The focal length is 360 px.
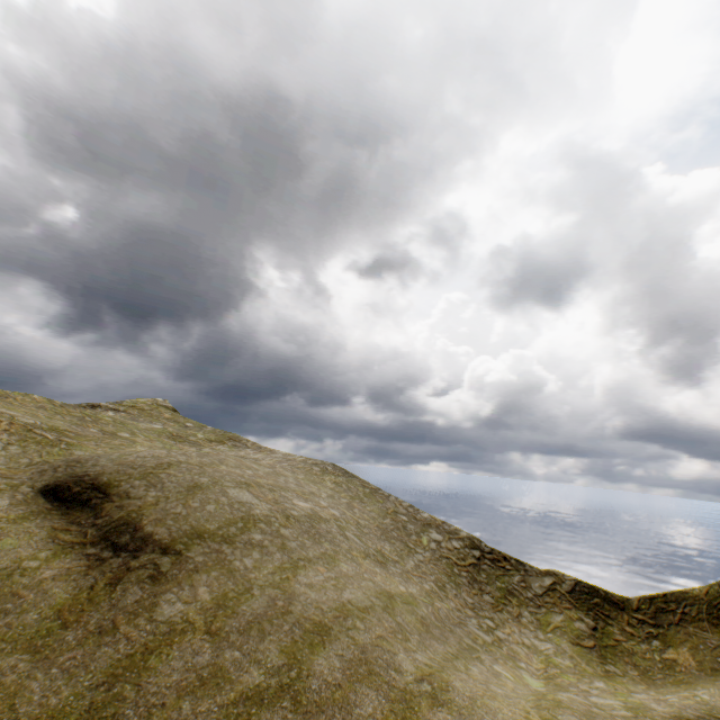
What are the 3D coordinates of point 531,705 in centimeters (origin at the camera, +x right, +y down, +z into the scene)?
(520, 1049, 1091)

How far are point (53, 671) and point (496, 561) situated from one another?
27809 mm

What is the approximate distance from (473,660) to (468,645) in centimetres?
250

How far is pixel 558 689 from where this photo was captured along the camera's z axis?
15961 millimetres

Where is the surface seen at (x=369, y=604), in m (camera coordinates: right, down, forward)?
(0.37, 9.43, 13.88)

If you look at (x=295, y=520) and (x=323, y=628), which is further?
(x=295, y=520)

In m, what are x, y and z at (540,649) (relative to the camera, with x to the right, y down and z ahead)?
(10.48, 16.81, 20.89)

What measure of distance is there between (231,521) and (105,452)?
13.5 m

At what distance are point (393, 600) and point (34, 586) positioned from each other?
12910mm

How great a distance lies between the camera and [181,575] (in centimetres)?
1233

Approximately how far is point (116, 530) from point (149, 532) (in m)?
1.31

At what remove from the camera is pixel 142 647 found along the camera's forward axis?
31.6ft

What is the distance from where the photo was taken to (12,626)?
9758mm

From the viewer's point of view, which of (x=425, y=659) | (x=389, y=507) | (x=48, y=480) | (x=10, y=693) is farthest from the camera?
(x=389, y=507)

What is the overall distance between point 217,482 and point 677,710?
2185 centimetres

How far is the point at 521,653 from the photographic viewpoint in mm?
19953

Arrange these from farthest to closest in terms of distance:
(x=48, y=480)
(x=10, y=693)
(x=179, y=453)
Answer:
(x=179, y=453) > (x=48, y=480) > (x=10, y=693)

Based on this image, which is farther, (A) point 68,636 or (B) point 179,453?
(B) point 179,453

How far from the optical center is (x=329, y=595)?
1328 centimetres

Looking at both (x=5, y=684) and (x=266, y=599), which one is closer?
(x=5, y=684)

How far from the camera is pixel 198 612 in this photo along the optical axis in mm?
11031

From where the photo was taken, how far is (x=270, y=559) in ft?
48.2

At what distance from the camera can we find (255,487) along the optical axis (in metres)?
20.8
